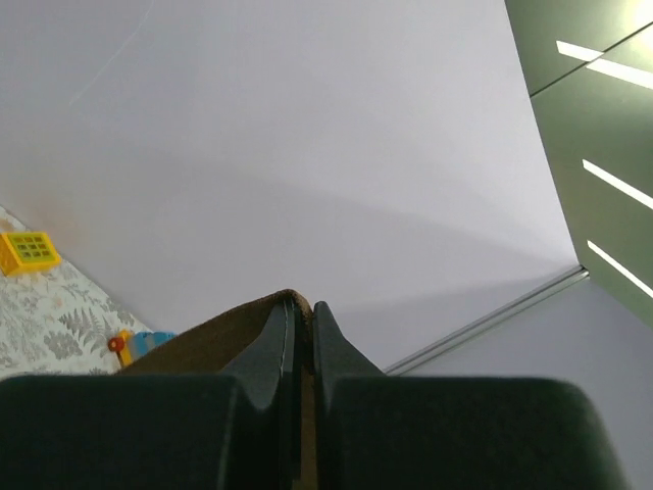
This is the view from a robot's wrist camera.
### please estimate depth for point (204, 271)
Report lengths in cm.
91.1 centimetres

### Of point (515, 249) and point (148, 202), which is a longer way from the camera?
point (515, 249)

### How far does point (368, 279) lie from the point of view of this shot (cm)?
100.7 centimetres

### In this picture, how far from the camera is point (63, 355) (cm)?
70.6 centimetres

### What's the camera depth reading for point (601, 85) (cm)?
74.4 centimetres

